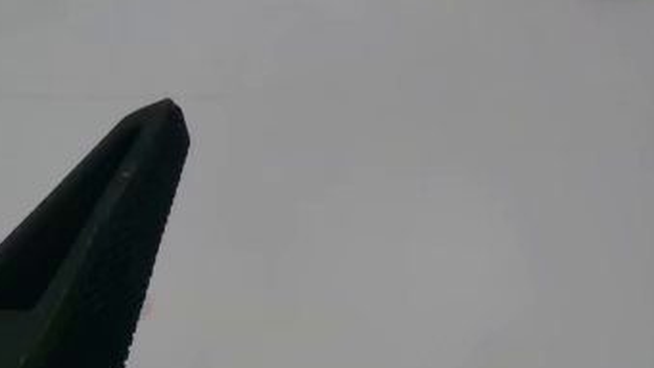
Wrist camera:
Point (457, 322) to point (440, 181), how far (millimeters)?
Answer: 79 millimeters.
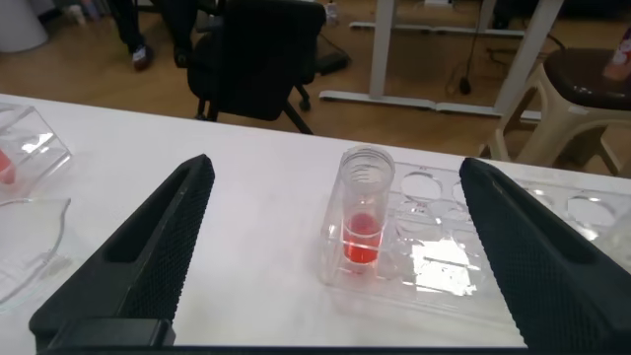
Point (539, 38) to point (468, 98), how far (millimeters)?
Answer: 454 millimeters.
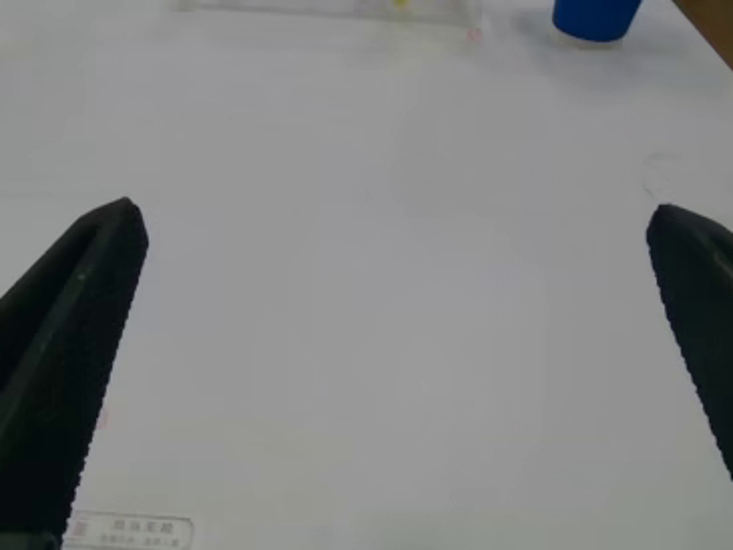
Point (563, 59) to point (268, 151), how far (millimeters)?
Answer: 246 millimeters.
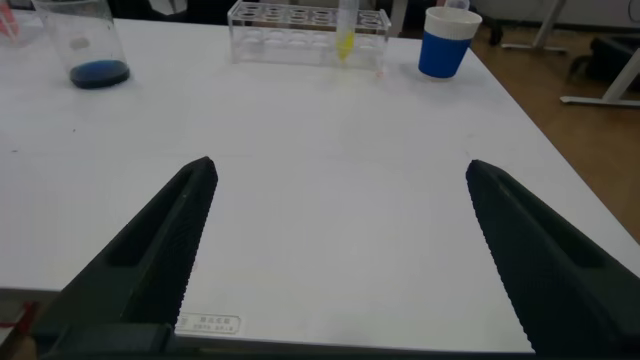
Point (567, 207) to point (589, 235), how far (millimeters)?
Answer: 34 millimeters.
